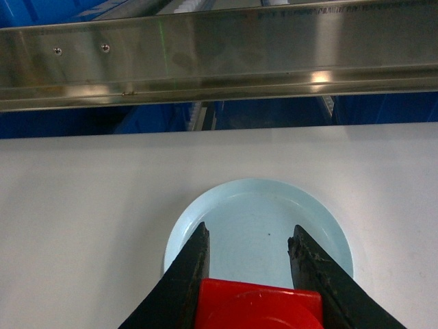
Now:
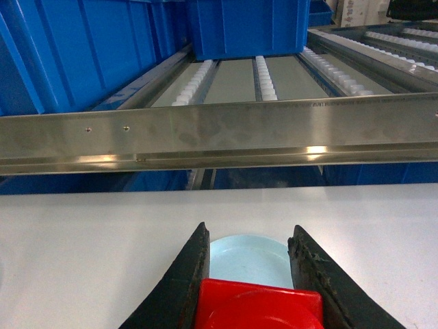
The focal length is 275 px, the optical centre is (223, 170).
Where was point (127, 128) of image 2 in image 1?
[107, 47]
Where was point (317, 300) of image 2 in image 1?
on the gripper
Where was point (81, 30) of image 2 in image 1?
out of view
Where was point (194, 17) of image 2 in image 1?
out of view
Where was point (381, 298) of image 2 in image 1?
[413, 247]
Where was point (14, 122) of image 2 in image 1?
out of view
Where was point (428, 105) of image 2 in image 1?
out of view
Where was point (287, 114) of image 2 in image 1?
[311, 23]
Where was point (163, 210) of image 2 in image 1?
[158, 154]
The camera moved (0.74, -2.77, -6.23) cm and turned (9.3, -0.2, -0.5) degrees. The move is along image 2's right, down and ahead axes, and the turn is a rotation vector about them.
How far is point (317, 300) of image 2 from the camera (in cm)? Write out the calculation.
In image 1: it moves with the camera, so can't triangulate
Estimated depth ~ 7.2 cm
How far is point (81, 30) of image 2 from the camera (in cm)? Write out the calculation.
In image 1: out of view, so can't triangulate
Estimated depth ~ 42.5 cm
